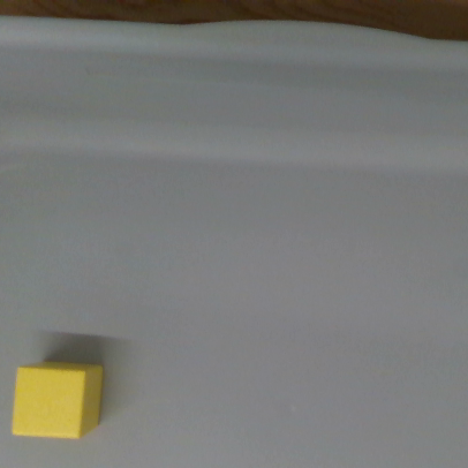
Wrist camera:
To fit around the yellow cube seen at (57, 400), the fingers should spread 6.0 cm.
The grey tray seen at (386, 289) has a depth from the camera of 50.6 cm.
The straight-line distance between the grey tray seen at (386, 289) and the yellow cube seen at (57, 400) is 23.5 cm.
